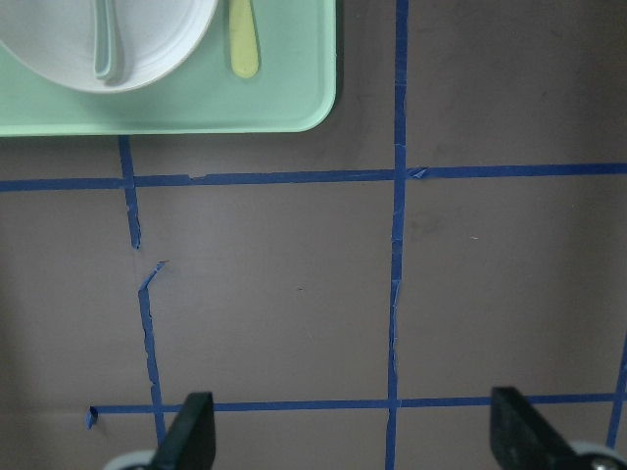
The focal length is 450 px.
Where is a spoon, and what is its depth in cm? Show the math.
Pixel: (245, 54)
Edges: (229, 39), (255, 37)
Size in pixels = sqrt((255 - 229)**2 + (39 - 37)**2) = 26 px
Actual size ~ 2.2 cm
Depth = focal length * actual size / size in pixels = 450 * 2.2 / 26 = 38.1 cm
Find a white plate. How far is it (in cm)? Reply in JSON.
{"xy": [46, 33], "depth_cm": 37.0}
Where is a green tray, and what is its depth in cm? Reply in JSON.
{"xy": [201, 97], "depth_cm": 38.9}
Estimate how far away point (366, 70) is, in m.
0.385
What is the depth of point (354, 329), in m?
0.453
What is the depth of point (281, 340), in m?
0.456
